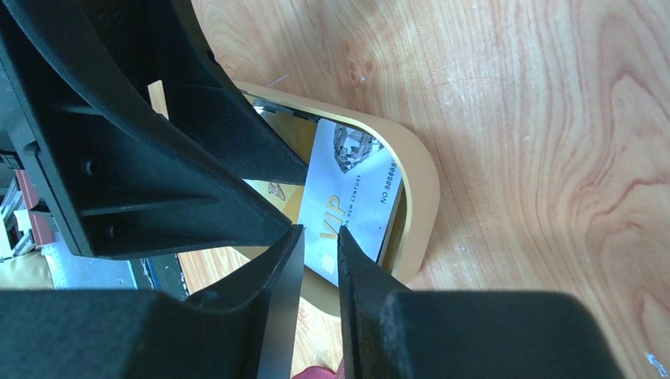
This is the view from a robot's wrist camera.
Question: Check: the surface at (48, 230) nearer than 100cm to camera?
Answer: Yes

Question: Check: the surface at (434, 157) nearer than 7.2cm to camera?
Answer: No

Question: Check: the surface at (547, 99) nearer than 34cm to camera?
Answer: Yes

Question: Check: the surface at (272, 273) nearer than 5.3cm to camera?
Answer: No

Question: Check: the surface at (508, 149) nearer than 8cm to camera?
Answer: No

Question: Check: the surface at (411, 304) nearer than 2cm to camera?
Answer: No

